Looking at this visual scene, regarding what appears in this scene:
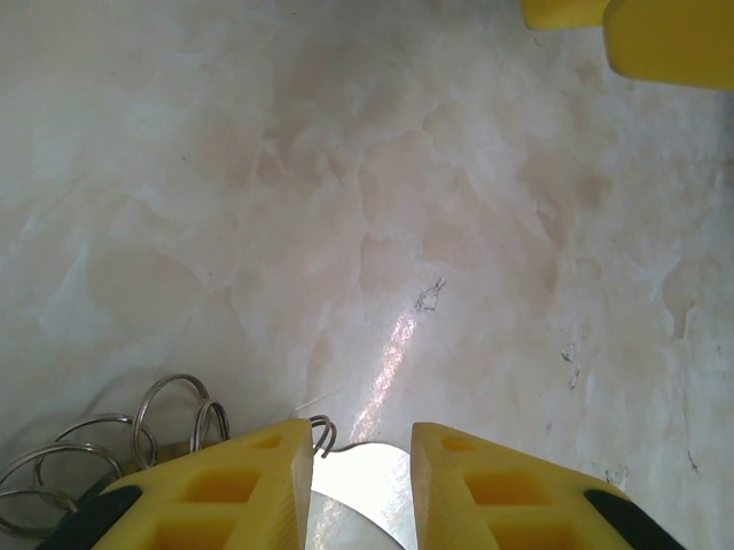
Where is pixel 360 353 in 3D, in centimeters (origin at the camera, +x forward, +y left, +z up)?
(13.8, 0.0, -2.3)

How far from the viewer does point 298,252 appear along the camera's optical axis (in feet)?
0.441

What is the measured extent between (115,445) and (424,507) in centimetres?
7.1

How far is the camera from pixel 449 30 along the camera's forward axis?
0.189m

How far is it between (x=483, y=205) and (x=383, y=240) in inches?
2.01

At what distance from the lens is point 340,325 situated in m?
0.136

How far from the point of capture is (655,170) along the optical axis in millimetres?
251

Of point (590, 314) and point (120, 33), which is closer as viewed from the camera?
point (120, 33)

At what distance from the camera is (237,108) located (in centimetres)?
13.4

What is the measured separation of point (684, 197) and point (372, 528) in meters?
0.259

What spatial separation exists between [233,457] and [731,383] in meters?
0.282

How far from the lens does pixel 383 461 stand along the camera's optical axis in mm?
134

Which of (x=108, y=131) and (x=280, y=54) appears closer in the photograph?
(x=108, y=131)

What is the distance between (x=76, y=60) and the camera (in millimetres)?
115

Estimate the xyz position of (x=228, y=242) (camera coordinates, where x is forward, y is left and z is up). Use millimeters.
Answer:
(125, 36, 10)

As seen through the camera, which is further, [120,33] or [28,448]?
[120,33]

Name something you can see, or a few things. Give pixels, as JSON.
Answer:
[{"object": "shiny band", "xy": [365, 487]}]

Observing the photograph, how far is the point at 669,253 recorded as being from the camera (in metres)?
0.239
